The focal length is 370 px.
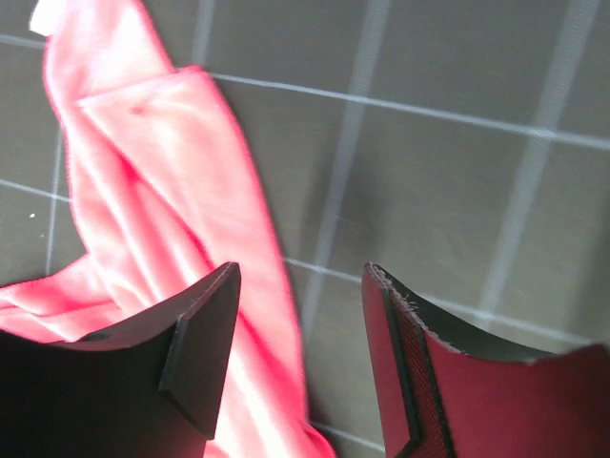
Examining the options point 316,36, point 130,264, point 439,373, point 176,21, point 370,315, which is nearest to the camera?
point 439,373

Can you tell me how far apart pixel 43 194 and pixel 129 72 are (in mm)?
122

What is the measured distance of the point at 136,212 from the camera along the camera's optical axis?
0.848 feet

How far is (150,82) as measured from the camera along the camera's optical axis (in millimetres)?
245

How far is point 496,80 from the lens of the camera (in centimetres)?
20.5

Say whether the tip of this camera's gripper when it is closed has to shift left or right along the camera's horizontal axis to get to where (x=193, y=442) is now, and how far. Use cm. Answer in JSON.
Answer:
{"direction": "left", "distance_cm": 2.5}

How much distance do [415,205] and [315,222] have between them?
62 millimetres

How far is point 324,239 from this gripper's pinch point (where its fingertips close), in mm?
92

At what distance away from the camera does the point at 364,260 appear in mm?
235

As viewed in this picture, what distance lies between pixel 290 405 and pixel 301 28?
0.789 feet

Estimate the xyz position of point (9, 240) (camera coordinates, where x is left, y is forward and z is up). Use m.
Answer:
(0.244, 0.303, -0.010)

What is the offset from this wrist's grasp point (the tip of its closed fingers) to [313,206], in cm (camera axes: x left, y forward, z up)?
(-0.7, 8.9, 3.2)

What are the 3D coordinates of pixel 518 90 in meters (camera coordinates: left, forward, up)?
(-0.117, 0.203, 0.076)

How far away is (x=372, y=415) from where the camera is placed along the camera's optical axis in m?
0.248

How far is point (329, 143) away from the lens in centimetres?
23.1

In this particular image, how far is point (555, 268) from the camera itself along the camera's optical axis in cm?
21.0

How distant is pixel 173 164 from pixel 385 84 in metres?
0.146

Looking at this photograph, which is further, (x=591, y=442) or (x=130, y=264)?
(x=130, y=264)

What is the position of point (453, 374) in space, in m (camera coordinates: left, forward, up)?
(-0.024, 0.061, -0.024)

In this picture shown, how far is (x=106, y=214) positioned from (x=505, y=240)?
0.872 ft

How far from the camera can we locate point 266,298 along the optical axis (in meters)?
0.246

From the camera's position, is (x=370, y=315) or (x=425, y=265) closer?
(x=370, y=315)

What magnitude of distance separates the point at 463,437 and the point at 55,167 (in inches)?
12.62

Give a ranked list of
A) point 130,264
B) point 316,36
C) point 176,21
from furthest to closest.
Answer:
point 130,264
point 176,21
point 316,36

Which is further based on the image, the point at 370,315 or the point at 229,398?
the point at 229,398

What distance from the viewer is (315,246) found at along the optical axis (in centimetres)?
24.2

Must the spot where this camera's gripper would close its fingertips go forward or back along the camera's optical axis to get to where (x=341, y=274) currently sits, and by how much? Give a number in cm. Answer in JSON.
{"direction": "forward", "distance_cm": 9.1}
